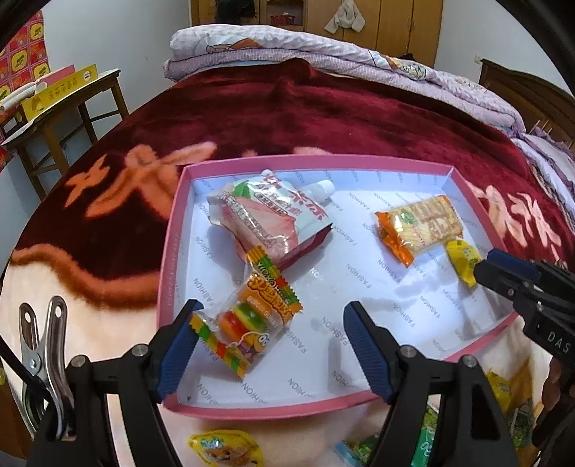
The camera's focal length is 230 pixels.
| farther from camera (the spot at (x=361, y=172) vs the spot at (x=407, y=283)) | The spot at (x=361, y=172) |
| the spot at (x=120, y=335) camera distance | 11.8 cm |
| farther one between the dark red plush blanket at (x=319, y=108) and the spot at (x=210, y=139) | The dark red plush blanket at (x=319, y=108) |
